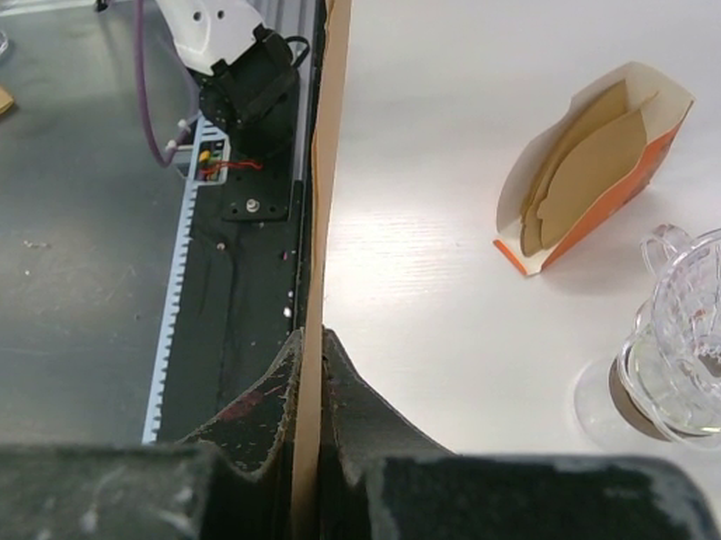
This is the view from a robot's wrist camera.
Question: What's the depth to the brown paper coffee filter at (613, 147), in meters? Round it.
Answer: About 0.44m from the camera.

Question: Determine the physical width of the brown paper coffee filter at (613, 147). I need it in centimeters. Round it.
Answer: I'd estimate 4cm.

